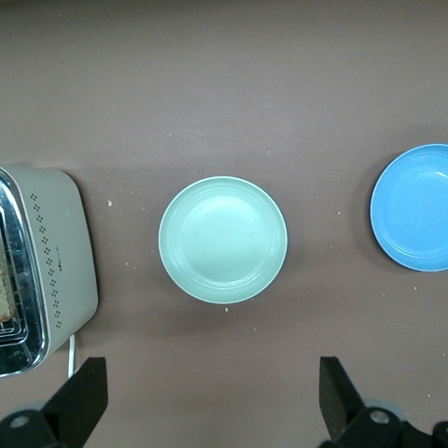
camera-to-toaster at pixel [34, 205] distance (cm) = 42.5
the toaster lateral offset from jaws (cm; use signs: + is right) = -23.0
axial distance tip to the green plate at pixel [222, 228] (cm) = 41.5
